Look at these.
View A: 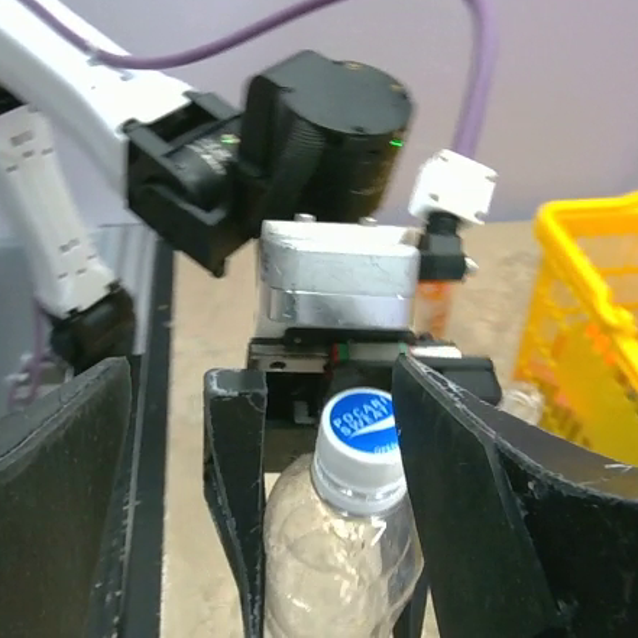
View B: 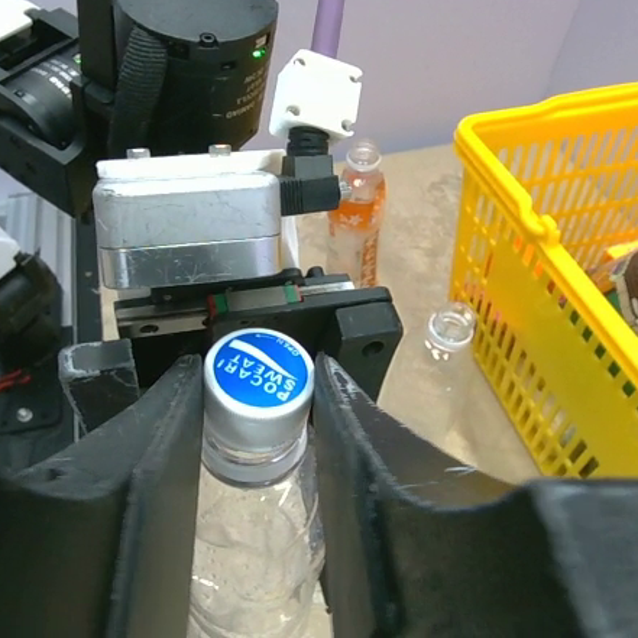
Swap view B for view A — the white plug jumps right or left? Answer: right
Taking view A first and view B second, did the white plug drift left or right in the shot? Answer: left
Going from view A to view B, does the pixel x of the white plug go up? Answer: no
